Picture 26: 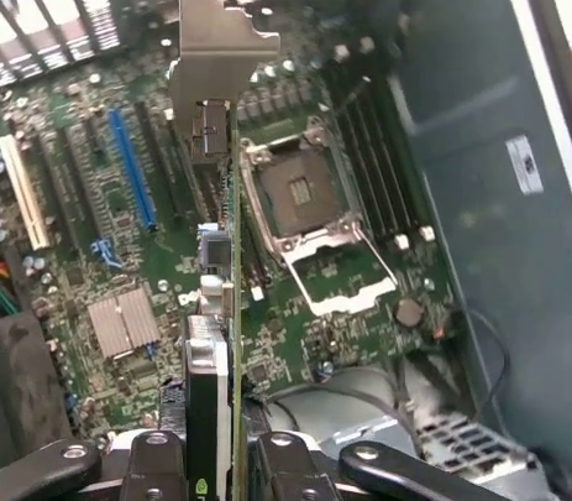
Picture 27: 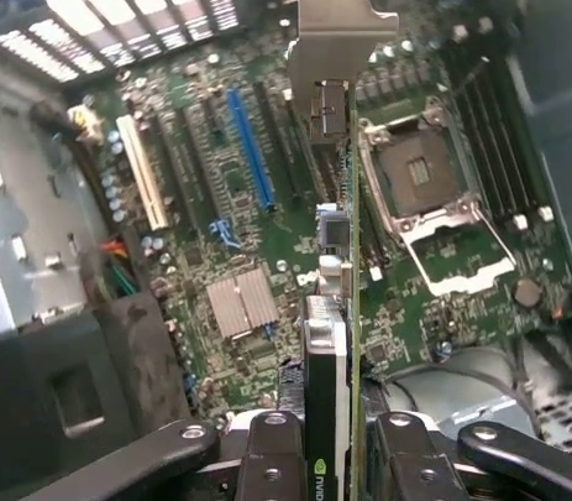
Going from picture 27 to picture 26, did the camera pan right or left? Right.
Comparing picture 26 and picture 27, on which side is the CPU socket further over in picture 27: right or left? Right.
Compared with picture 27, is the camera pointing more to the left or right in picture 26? Right.
